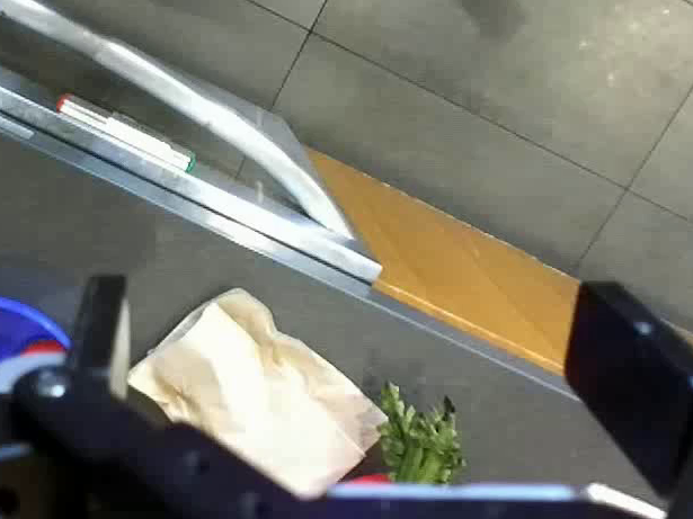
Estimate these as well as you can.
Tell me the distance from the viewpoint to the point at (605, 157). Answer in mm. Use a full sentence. From where the picture was taken, the point at (605, 157) is about 1520 mm away.
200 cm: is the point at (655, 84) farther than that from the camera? no
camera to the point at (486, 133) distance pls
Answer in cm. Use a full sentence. Seen from the camera, the point at (486, 133) lies at a depth of 147.0 cm.
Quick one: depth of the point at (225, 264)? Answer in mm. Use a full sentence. Looking through the camera, the point at (225, 264) is about 534 mm away.
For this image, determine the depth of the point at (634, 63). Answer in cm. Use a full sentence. The range from the camera to the point at (634, 63) is 148.2 cm.
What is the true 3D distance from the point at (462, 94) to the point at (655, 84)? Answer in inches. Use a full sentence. The direct distance between the point at (462, 94) and the point at (655, 84) works out to 12.8 in.
